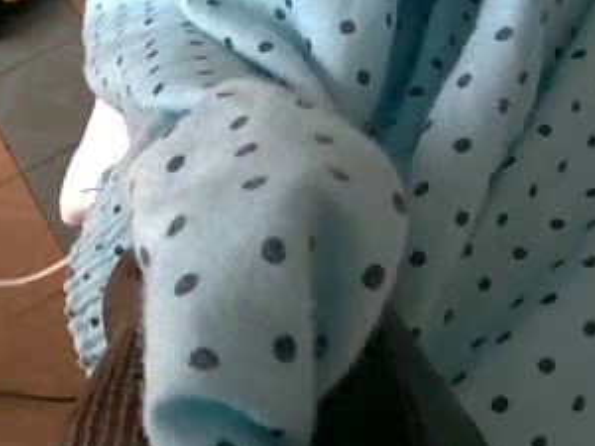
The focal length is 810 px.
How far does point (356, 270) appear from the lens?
0.07m

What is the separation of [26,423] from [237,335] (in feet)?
2.77

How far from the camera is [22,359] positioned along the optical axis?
34.06 inches

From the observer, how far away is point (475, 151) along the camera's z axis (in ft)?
0.33

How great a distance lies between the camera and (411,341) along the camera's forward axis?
7.0cm

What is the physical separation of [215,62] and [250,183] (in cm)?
3.9

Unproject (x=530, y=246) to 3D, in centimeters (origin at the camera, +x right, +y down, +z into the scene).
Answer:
(2.9, 0.3, 10.8)

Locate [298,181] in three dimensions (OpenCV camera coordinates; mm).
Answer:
(0, -3, 65)

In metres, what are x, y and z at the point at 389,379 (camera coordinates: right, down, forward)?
(0.007, 0.012, 0.066)

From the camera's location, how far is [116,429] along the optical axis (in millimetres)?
60

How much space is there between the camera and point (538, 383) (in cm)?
10.1

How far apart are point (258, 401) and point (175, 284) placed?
0.01 m

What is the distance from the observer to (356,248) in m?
0.07

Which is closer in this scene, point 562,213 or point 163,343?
point 163,343

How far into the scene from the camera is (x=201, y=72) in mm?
97

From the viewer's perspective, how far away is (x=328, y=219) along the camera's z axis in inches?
2.56

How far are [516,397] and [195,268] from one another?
0.05 metres

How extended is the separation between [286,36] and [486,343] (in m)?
0.04
